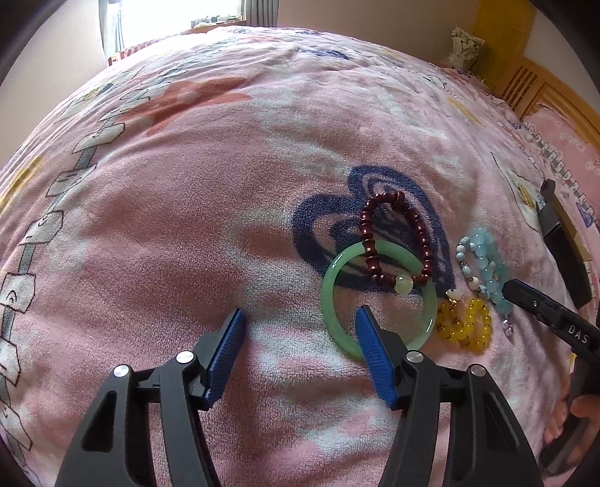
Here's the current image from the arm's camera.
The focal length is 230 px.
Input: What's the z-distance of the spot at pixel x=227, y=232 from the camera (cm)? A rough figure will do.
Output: Somewhere near 13cm.
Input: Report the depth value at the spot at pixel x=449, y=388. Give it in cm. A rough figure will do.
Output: The depth is 6cm.
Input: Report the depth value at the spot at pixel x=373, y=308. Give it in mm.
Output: It's about 124mm away.
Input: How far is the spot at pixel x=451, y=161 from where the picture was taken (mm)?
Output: The camera is 198mm from the spot at pixel x=451, y=161.
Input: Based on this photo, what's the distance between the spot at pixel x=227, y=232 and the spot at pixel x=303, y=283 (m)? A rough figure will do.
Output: Best guess: 0.05m.
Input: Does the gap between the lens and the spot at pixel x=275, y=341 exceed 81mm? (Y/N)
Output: Y
